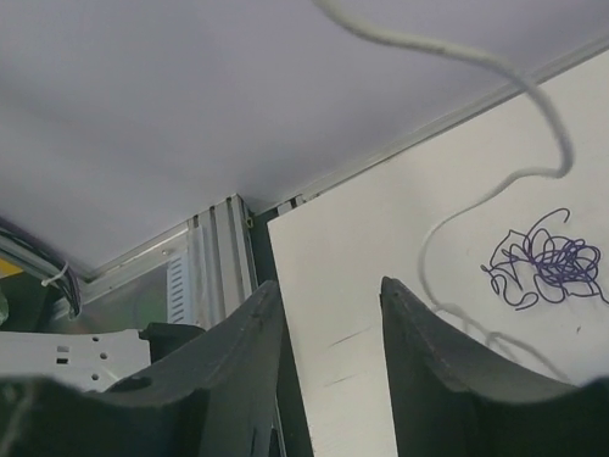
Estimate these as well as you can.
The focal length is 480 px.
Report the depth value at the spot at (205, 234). approx. 69.7cm
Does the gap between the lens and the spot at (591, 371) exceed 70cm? no
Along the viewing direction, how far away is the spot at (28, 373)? approx. 34.9cm
